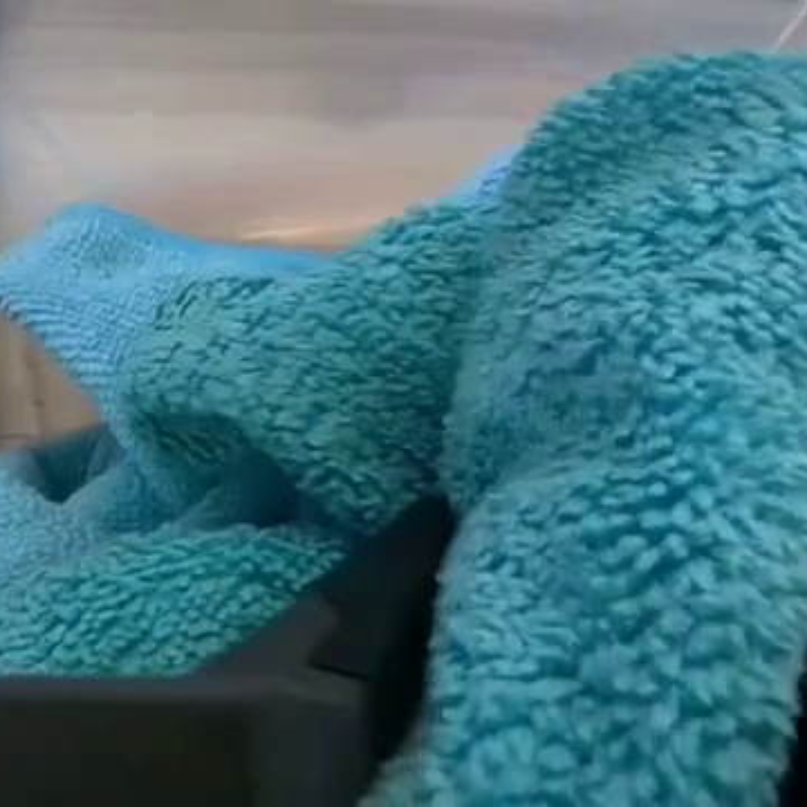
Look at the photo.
The gap between the jaw tips and the blue towel at (581,355) is about 46 mm.
